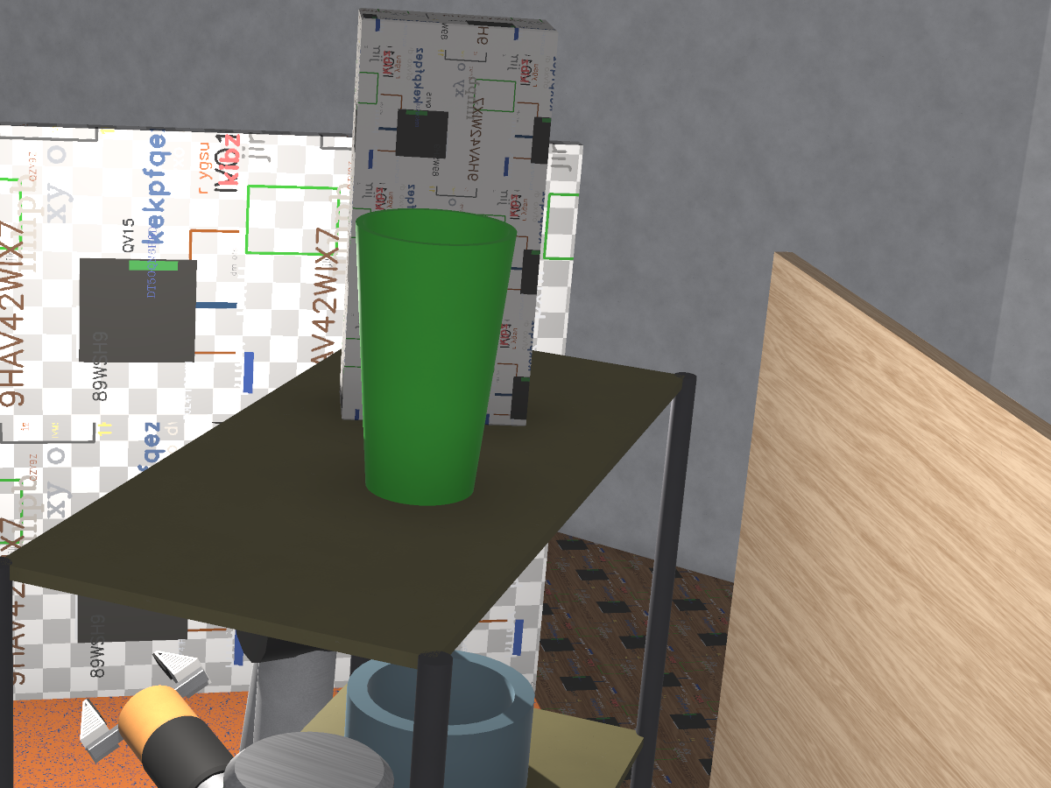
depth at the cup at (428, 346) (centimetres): 74.4
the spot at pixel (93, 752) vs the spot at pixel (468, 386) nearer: spot at pixel (468, 386)
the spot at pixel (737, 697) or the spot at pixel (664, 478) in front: spot at pixel (664, 478)
